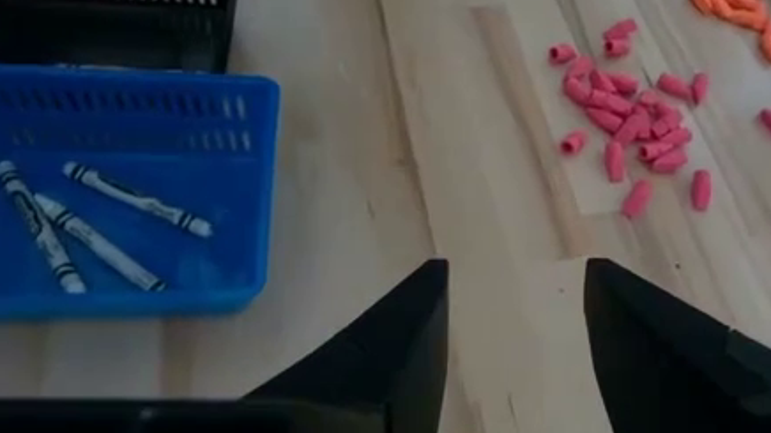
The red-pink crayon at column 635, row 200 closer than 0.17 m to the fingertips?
nope
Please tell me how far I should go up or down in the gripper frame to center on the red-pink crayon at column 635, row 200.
down 0.082 m
